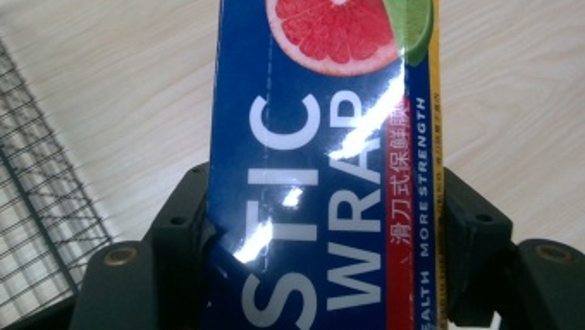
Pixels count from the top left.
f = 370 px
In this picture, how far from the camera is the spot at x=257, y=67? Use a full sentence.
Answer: The spot at x=257, y=67 is at a depth of 7.7 cm.
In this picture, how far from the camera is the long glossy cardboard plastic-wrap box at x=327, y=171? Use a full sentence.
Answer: The long glossy cardboard plastic-wrap box at x=327, y=171 is at a depth of 7.4 cm.
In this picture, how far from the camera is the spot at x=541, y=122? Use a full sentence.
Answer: The spot at x=541, y=122 is at a depth of 27.1 cm.
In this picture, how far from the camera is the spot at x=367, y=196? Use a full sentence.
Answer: The spot at x=367, y=196 is at a depth of 7.4 cm.
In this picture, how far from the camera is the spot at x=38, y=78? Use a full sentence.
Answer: The spot at x=38, y=78 is at a depth of 23.7 cm.
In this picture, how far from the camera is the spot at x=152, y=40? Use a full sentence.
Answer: The spot at x=152, y=40 is at a depth of 24.8 cm.
